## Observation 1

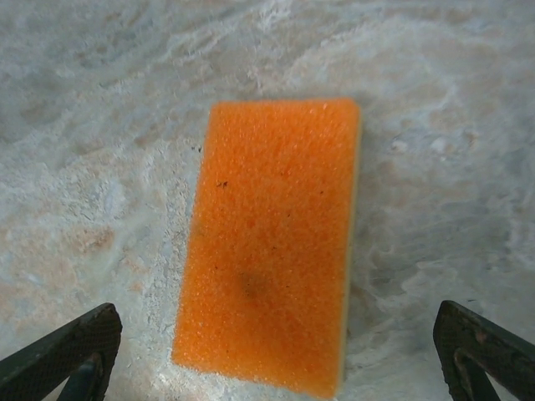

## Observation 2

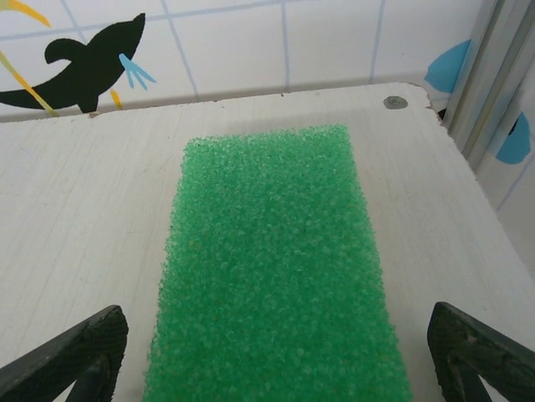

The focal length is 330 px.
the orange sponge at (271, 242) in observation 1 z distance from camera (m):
0.13
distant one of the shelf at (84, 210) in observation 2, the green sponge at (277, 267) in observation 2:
shelf
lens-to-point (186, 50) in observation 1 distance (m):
0.19
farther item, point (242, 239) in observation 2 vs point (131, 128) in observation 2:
point (131, 128) in observation 2
